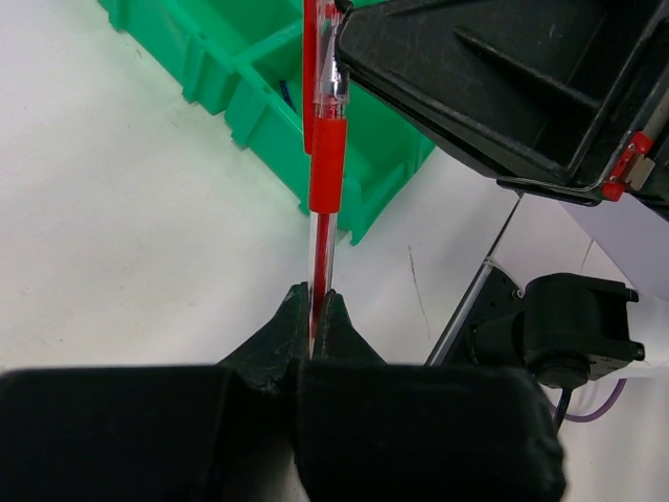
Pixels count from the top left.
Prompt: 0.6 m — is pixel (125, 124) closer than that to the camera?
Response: Yep

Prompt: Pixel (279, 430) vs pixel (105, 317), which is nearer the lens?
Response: Pretty sure it's pixel (279, 430).

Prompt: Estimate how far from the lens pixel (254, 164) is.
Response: I'd say 0.390 m.

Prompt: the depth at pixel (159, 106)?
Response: Close to 0.366 m.

